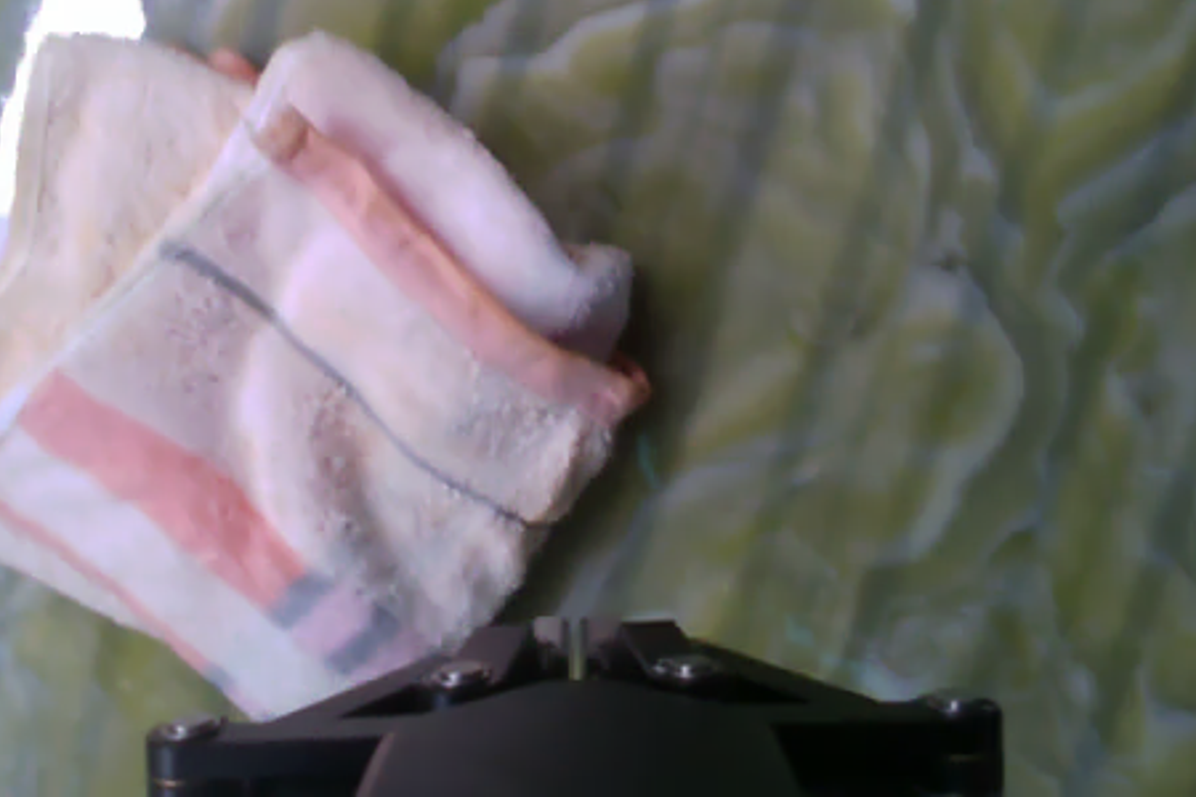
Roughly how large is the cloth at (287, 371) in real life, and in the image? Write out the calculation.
Real size ≈ 17.7 cm
Endpoints: (17, 208), (547, 528)
Size in the image = √((547 − 17)² + (528 − 208)²) = 619 px
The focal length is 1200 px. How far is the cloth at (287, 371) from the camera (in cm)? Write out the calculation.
Distance from the camera = focal length × real size ÷ size in the image = 1200 × 17.7 ÷ 619 = 34.3 cm
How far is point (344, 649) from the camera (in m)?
0.35
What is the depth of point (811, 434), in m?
0.39
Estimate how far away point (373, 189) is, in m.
0.34
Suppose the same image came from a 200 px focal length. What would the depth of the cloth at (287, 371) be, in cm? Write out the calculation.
Distance from the camera = focal length × real size ÷ size in the image = 200 × 17.7 ÷ 619 = 5.7 cm
